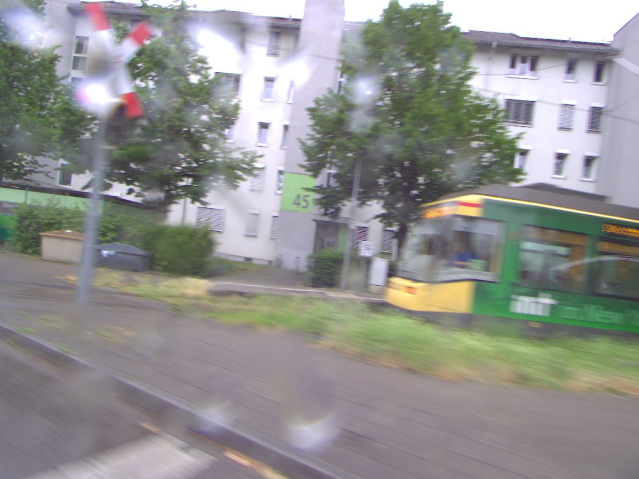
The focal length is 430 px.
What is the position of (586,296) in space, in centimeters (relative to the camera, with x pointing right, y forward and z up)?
(570, 900, -117)

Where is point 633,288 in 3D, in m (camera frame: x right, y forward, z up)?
(6.89, 9.23, -1.04)

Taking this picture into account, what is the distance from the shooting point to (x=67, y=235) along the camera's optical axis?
43.0ft

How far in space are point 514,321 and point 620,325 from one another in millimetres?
2616

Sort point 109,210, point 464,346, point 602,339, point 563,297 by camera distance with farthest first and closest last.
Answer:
point 109,210, point 563,297, point 602,339, point 464,346

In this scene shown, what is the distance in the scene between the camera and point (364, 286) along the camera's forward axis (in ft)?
47.5

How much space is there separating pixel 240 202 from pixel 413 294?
18.5 meters

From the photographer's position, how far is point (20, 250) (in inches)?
545

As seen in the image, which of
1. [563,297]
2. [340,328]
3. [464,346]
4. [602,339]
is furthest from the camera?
[563,297]

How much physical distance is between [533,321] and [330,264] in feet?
23.7

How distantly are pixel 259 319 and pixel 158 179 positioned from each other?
10.00 metres

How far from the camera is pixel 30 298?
299 inches

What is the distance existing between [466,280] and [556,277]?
206 centimetres

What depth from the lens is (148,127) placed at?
1599 cm

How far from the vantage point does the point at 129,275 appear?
12.4 metres

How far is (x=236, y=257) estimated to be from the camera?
1018 inches

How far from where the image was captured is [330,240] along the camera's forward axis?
1221 inches

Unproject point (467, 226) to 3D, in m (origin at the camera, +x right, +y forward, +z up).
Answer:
(3.08, 8.85, 0.25)

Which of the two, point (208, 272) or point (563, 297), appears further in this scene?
point (208, 272)

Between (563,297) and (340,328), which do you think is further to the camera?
(563,297)

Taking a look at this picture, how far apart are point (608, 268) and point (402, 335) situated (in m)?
6.04

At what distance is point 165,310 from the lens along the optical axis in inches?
315

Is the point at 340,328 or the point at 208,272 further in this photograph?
the point at 208,272
